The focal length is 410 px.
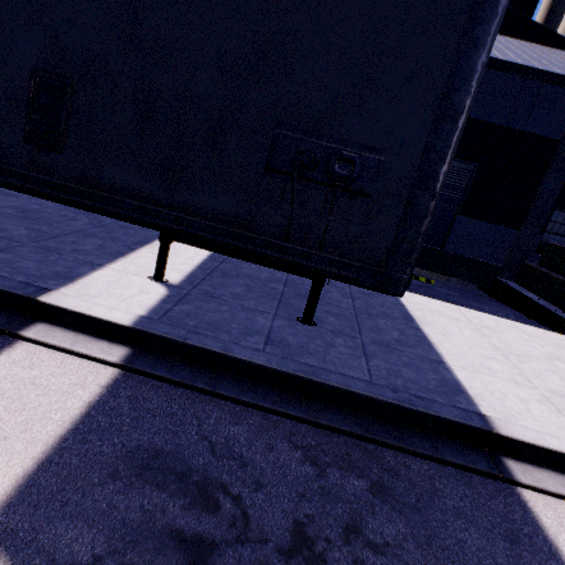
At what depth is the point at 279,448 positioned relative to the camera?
3467 millimetres

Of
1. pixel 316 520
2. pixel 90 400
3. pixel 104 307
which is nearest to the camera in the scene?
pixel 316 520

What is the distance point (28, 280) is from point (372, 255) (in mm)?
4297

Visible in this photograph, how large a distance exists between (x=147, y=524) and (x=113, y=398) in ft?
4.38

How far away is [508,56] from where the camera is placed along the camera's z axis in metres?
10.8

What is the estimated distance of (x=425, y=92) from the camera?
77.0 inches

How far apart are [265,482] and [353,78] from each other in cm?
273

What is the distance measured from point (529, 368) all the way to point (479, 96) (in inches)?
512

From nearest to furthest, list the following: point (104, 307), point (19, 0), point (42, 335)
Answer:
point (19, 0), point (42, 335), point (104, 307)

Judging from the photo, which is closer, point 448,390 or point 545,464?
point 545,464

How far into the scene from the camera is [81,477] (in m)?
2.63

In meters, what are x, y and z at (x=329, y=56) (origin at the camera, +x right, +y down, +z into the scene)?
(0.21, -1.04, 1.96)

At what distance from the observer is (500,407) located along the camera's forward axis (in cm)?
482

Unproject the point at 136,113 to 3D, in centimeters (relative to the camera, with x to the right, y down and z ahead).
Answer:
(-73, -84, 205)

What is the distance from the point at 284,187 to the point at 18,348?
3.29m

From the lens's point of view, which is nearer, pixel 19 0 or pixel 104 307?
pixel 19 0

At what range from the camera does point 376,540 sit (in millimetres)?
2814

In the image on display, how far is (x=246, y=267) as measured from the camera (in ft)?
25.3

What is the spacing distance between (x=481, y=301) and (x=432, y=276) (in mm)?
4323

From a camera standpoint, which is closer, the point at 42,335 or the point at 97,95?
the point at 97,95

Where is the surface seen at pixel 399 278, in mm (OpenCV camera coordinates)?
(592, -17, 2115)

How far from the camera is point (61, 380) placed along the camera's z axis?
11.6ft

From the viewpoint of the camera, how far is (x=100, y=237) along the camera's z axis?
7117 mm
